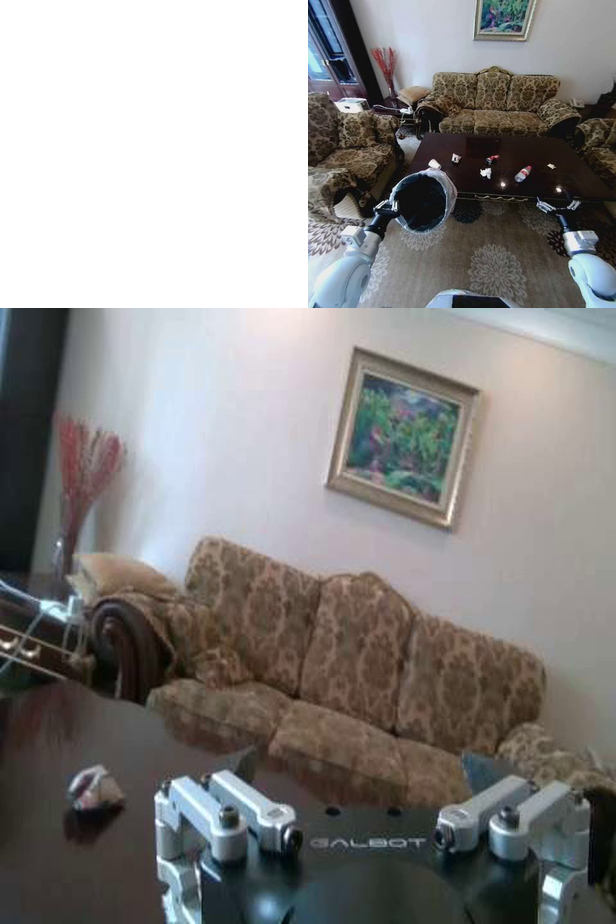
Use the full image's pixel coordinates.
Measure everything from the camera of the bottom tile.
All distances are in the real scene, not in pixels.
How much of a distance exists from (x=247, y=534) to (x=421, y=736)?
1384 millimetres

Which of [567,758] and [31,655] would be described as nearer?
[567,758]

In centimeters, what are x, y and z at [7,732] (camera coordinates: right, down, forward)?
(-69.7, 20.3, 100.4)

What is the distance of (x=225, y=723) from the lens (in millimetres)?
1703

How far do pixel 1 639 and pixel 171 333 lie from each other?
1.66m

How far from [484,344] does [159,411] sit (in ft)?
6.63

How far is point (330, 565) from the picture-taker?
2.59 m

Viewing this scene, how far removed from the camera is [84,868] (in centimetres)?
69.9

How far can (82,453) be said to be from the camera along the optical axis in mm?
2574

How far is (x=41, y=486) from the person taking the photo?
2770mm

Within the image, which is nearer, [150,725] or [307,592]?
[150,725]

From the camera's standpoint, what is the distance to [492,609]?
2.47m

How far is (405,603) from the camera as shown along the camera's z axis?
237.3 centimetres

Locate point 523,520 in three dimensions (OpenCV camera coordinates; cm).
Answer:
(130.9, -43.4, 243.9)

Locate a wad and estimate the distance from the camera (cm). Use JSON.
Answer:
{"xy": [95, 789], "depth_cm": 81.2}

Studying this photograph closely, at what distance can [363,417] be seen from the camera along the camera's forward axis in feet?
8.28

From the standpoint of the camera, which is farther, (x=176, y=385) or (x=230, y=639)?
(x=176, y=385)

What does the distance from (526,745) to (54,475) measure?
3038 mm
